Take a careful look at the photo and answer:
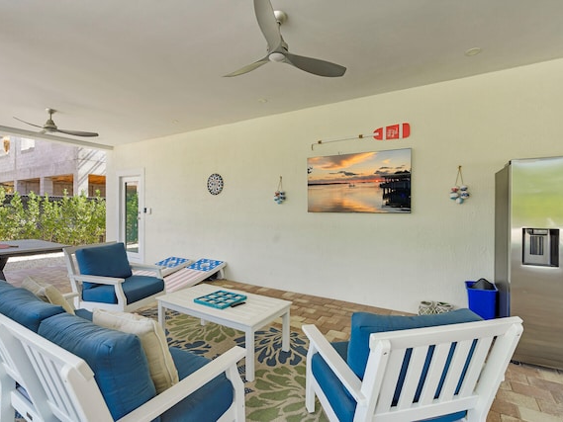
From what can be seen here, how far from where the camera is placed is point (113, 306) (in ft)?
8.86

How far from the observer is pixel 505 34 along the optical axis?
222 cm

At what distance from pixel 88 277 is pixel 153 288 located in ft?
2.02

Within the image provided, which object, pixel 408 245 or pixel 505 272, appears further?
pixel 408 245

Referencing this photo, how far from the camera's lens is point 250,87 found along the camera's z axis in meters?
3.26

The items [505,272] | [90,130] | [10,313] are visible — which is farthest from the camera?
[90,130]

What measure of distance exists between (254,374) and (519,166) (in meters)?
2.67

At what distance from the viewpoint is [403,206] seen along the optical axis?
333cm

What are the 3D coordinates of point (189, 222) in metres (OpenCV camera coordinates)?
(-1.71, 0.22, 5.25)

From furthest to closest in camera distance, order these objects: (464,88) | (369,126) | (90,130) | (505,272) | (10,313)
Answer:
(90,130) > (369,126) > (464,88) > (505,272) > (10,313)

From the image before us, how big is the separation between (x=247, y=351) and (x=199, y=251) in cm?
334

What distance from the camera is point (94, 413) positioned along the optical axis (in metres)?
0.85

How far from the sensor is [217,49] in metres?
2.49

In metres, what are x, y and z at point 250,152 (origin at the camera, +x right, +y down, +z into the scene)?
(-0.49, -0.93, 4.50)

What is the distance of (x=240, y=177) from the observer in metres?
4.61

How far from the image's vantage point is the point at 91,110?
404 centimetres

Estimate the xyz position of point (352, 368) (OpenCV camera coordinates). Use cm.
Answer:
(31, 68, 121)

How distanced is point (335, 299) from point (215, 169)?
292 cm

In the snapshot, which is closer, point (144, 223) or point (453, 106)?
point (453, 106)

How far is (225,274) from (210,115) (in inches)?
101

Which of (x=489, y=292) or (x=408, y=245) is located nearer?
(x=489, y=292)

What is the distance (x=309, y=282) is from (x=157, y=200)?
3.57 meters

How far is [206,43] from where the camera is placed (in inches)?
94.5
